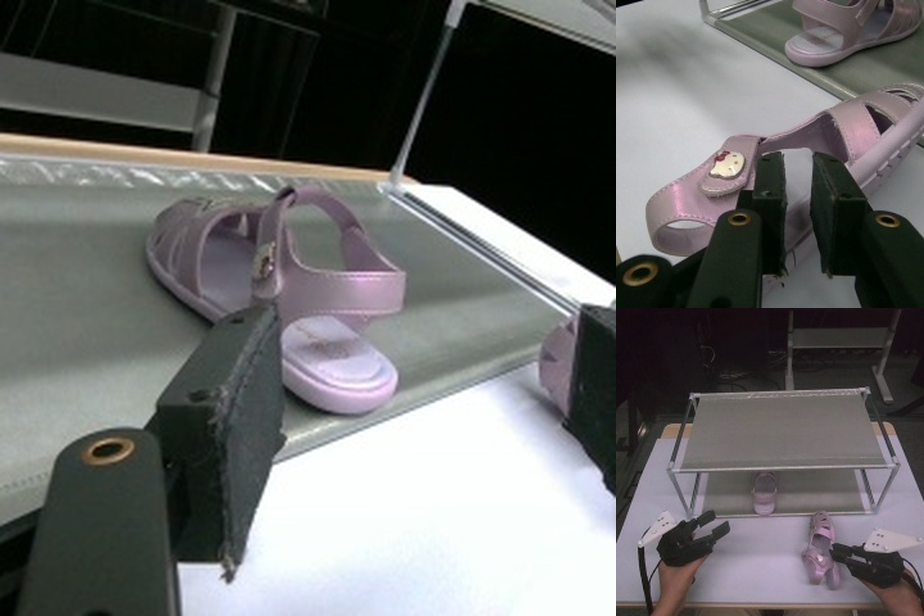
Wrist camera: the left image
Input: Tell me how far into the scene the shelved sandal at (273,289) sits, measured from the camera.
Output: 0.231 metres
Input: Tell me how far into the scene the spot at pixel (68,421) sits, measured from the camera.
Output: 0.208 metres
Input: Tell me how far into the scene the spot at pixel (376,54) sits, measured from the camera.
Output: 1.651 metres
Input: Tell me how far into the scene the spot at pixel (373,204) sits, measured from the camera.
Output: 0.507 metres
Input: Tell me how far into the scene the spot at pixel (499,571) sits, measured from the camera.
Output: 0.201 metres
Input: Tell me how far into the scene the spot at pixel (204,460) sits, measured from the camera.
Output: 0.073 metres
